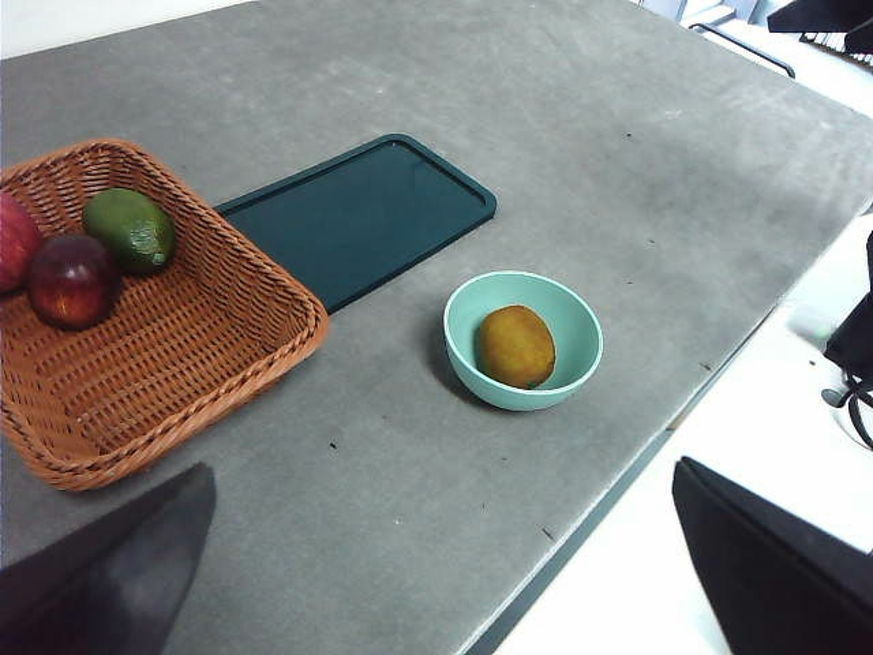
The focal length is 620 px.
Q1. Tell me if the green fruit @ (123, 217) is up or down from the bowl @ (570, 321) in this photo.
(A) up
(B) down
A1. A

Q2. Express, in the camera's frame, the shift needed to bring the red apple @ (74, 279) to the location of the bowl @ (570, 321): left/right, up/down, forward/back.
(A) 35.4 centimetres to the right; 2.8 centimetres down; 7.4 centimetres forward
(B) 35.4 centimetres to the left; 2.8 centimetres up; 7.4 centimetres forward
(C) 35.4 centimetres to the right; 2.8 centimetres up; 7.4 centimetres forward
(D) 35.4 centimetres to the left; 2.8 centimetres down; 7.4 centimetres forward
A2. A

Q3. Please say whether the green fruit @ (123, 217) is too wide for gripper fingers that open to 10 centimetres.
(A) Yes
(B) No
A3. B

